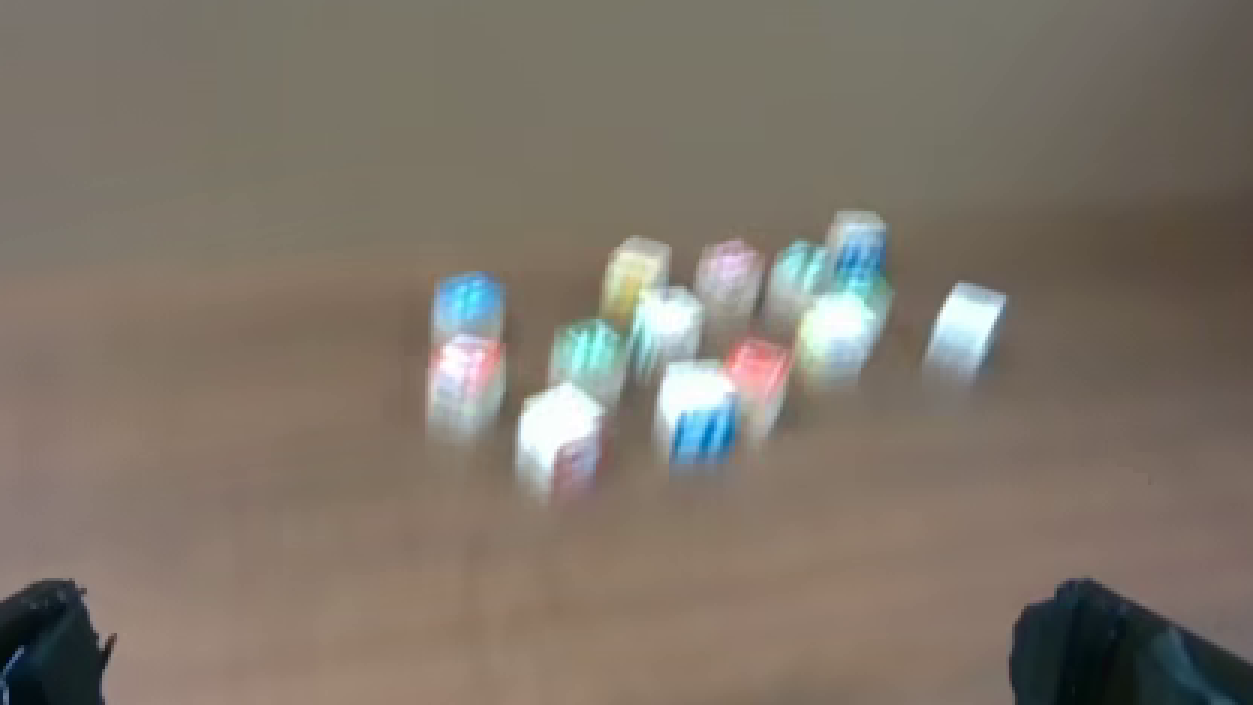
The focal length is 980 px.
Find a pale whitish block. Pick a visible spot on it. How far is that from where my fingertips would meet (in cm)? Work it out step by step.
Where the fingertips would meet: at (564, 631), depth ~ 9.5 cm
Pale whitish block: at (561, 420), depth ~ 46.1 cm
Ahead = object depth - fingertip depth = 46.1 - 9.5 = 36.6 cm
Right of the fingertips ~ -0.5 cm
Down from the fingertips ~ 3.0 cm
Total distance = sqrt(ahead**2 + right**2 + down**2) = sqrt(36.6**2 + (-0.5)**2 + 3.0**2) = 36.7 cm
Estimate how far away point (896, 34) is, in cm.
68.0
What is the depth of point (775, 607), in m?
0.405
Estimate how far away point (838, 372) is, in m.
0.562
